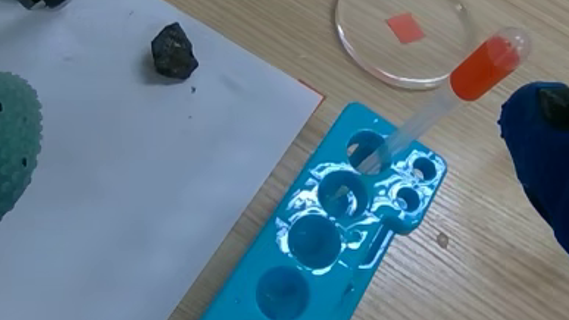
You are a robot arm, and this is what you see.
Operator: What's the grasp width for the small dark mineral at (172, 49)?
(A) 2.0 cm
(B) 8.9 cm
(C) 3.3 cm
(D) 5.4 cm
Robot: A
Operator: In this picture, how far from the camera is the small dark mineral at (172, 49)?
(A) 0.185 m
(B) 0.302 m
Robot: B
